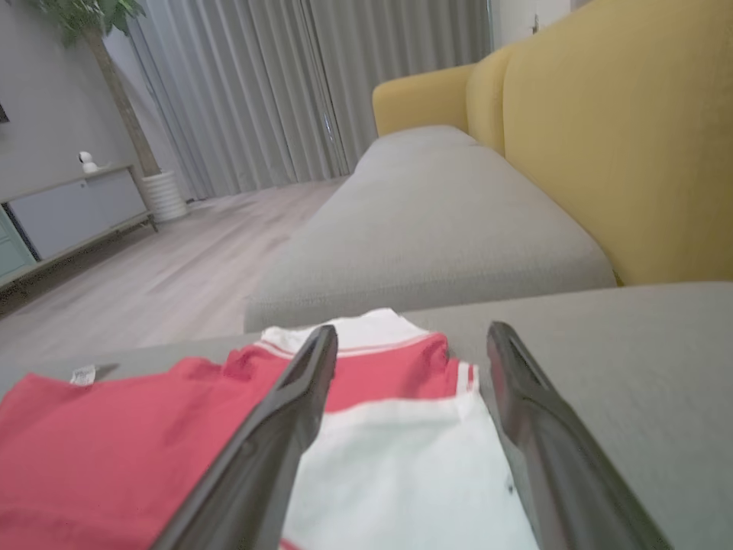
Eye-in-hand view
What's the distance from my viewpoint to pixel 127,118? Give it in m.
2.992 meters
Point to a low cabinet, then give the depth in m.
33,221, 2.057 meters
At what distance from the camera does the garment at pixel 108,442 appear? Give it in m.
0.261 meters
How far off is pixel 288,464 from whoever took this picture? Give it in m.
0.073 meters
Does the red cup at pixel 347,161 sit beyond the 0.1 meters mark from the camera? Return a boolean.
I can't answer that: there isn't a red cup in the photo.
